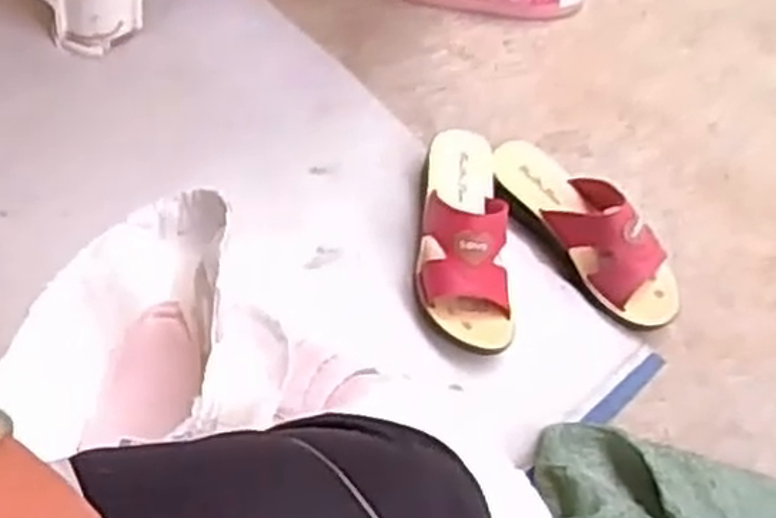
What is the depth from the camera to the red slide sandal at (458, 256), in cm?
91.8
